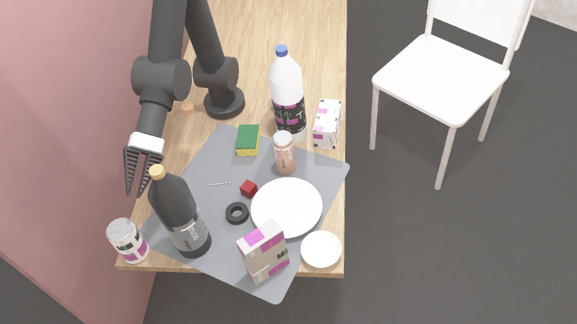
[request] Which is closer: the cylinder near 188,108, the plate near 287,206?
[reply] the plate
[request] How far does the camera sit from the bottle near 288,94?
[reply] 1.22 metres
[request] Give the 3D distance separating the plate near 287,206 and the bottle near 288,94.
[reply] 0.29 metres
